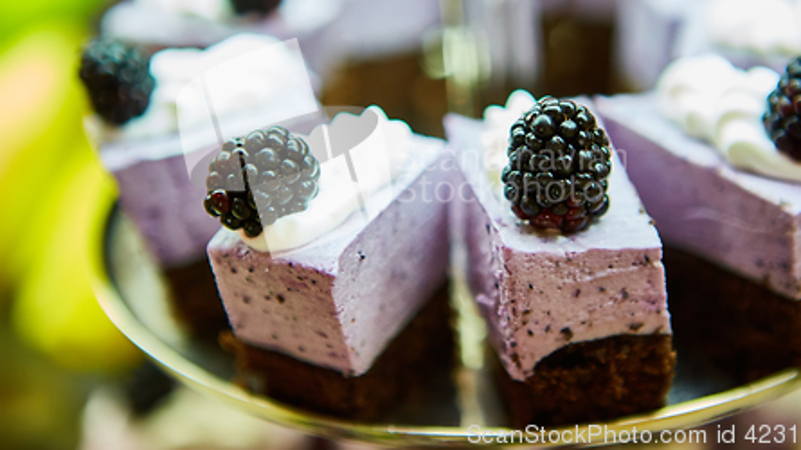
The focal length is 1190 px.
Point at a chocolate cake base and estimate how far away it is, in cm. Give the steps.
Pixel: (366, 389)
Edges: (243, 386), (454, 355)
Size in the image = sqrt((454 - 243)**2 + (386 - 355)**2) = 213 px
Actual size ~ 4.4 cm
Depth = focal length * actual size / size in the image = 1190 * 4.4 / 213 = 24.6 cm
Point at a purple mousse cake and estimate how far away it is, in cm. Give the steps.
Pixel: (562, 265)
Edges: (512, 96), (609, 416)
Size in the image = sqrt((609 - 512)**2 + (416 - 96)**2) = 334 px
Actual size ~ 6.3 cm
Depth = focal length * actual size / size in the image = 1190 * 6.3 / 334 = 22.4 cm
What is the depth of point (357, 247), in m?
0.225
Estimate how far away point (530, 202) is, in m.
0.216
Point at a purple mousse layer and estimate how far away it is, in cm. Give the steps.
Pixel: (557, 267)
Edges: (461, 206), (670, 332)
Size in the image = sqrt((670 - 461)**2 + (332 - 206)**2) = 244 px
Actual size ~ 4.6 cm
Depth = focal length * actual size / size in the image = 1190 * 4.6 / 244 = 22.4 cm
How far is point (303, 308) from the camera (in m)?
0.228
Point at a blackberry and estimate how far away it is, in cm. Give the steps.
Pixel: (558, 166)
Edges: (553, 98), (564, 233)
Size in the image = sqrt((564 - 553)**2 + (233 - 98)**2) = 135 px
Actual size ~ 2.4 cm
Depth = focal length * actual size / size in the image = 1190 * 2.4 / 135 = 21.2 cm
